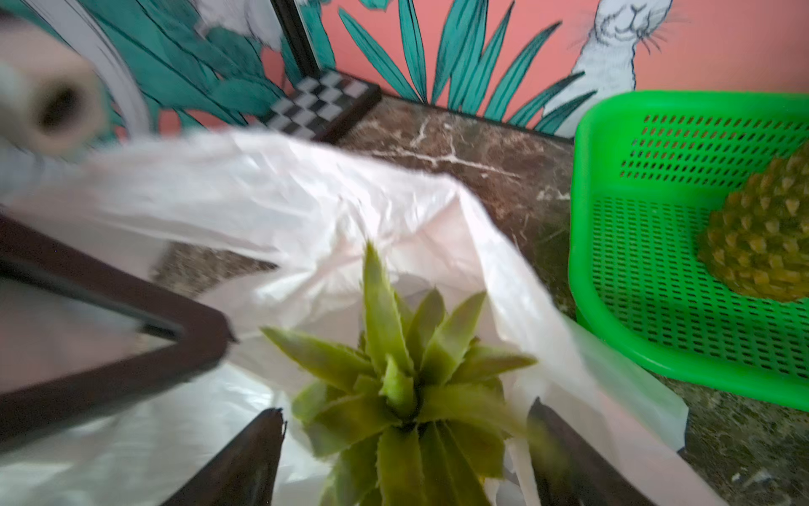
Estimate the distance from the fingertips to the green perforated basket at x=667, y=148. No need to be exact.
40 centimetres.
